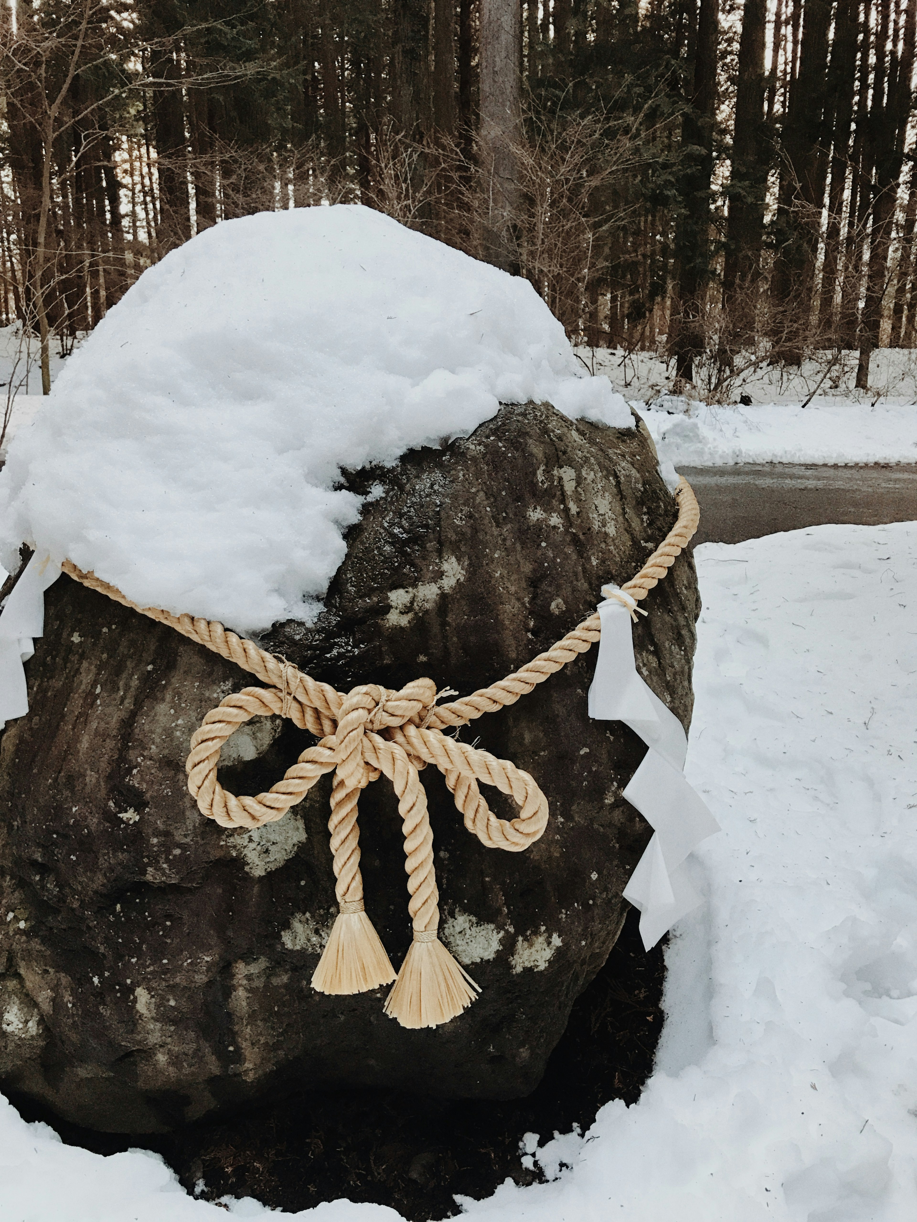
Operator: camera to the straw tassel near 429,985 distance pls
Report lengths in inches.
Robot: It's roughly 50.8 inches from the lens.
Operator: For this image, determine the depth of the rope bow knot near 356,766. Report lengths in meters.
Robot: Looks like 1.259 meters.
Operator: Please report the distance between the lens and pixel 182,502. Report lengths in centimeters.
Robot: 130.5 centimeters from the camera.
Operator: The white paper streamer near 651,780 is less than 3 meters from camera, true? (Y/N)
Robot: Y
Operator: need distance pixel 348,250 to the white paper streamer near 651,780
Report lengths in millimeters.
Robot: Roughly 879 millimeters in a straight line.
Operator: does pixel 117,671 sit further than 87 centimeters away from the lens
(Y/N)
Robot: Y
